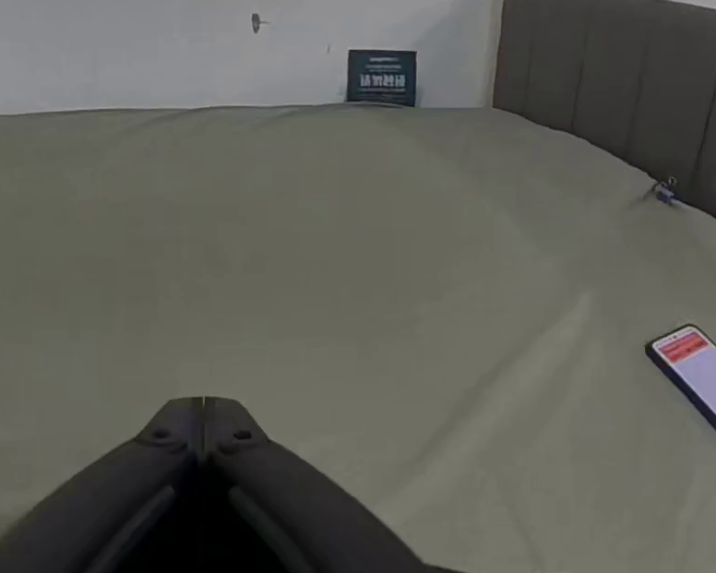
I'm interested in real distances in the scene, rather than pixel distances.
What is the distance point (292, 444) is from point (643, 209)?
0.590m

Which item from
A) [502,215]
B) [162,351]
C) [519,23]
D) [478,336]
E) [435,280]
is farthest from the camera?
[519,23]

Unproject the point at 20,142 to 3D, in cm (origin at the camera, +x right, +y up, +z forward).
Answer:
(-57.2, 23.3, 74.0)

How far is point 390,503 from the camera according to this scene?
317 mm

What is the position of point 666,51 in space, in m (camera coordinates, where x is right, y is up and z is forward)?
(0.518, 0.328, 0.709)

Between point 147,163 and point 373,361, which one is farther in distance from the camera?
point 147,163

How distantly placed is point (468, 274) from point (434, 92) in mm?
855

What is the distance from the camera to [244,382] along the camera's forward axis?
1.246 feet

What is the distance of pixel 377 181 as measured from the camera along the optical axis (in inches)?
28.77

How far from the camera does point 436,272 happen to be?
541mm

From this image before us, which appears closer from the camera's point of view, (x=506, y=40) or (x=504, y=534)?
(x=504, y=534)

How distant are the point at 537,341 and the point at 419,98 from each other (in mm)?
939

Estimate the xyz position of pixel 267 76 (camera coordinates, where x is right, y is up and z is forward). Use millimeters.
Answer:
(-193, 470, 1098)

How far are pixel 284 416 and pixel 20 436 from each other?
0.585 feet

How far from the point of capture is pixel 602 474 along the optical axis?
0.349m

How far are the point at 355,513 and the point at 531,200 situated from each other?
2.237ft

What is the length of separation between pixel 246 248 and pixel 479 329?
248 mm

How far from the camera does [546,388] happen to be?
415 mm

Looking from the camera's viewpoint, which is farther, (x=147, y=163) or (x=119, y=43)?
(x=119, y=43)

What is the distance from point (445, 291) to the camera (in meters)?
0.513

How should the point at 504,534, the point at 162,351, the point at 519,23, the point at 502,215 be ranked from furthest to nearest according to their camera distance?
the point at 519,23 > the point at 502,215 > the point at 162,351 > the point at 504,534

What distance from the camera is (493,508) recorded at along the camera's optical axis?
32.1 cm

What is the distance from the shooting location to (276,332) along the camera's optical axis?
0.433 metres
